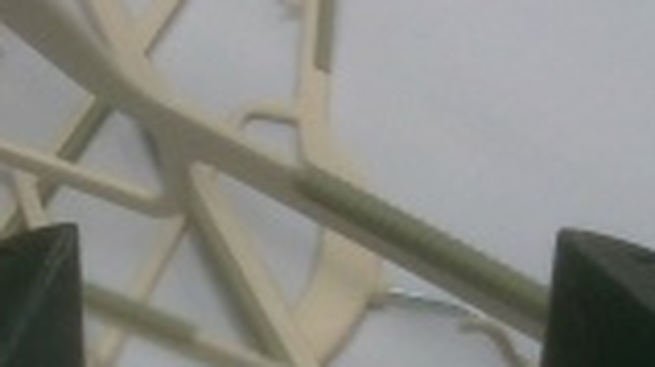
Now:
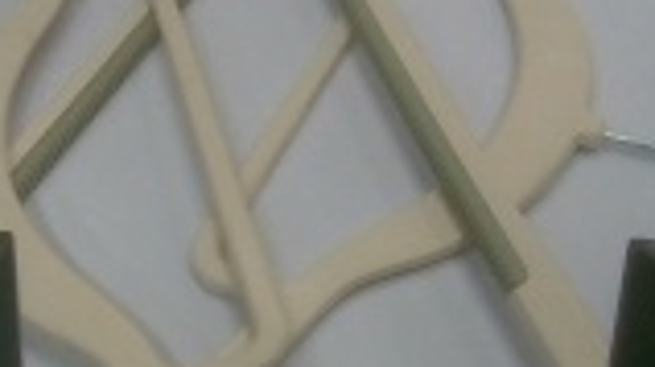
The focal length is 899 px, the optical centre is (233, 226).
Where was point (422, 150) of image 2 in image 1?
[244, 317]
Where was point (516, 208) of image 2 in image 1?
[318, 363]
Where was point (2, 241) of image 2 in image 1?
on the gripper
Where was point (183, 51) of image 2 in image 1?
hidden
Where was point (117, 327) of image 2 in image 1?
out of view
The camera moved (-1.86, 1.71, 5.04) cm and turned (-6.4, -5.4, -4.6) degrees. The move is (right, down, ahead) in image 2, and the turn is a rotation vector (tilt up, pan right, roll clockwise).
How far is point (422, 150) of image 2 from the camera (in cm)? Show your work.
In image 1: (244, 317)
Lens distortion: small
Corrected for the turn = (244, 317) rotated by (6.4, 5.4, 4.6) degrees = (325, 221)
Disparity in x = 325 − 422 = -97 px
Pixels from centre = 325 − 233 = 92 px
Depth = (focal length × move right − pixels from centre × move ahead) / disparity = (899 × (-1.86) − 92 × 5.04) / (-97) = (-1672.14 − 463.68) / (-97) = -2135.82 / (-97) = 22.0 cm
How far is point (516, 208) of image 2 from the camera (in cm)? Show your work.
In image 1: (318, 363)
Lens distortion: small
Corrected for the turn = (318, 363) rotated by (6.4, 5.4, 4.6) degrees = (396, 272)
Disparity in x = 396 − 516 = -120 px
Pixels from centre = 396 − 233 = 163 px
Depth = (focal length × move right − pixels from centre × move ahead) / disparity = (899 × (-1.86) − 163 × 5.04) / (-120) = (-1672.14 − 821.52) / (-120) = -2493.66 / (-120) = 20.8 cm
